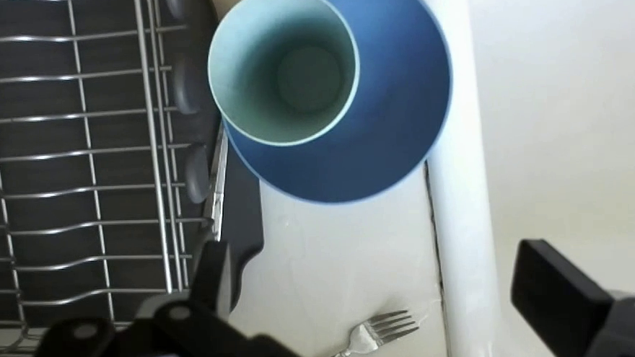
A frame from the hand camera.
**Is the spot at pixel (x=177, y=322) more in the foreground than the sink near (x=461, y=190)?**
yes

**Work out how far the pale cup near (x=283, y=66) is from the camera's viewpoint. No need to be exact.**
~45 cm

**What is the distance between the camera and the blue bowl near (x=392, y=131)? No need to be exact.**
~44 cm

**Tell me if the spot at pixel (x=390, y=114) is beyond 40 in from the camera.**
no

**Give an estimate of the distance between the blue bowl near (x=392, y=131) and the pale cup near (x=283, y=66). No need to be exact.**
~11 cm

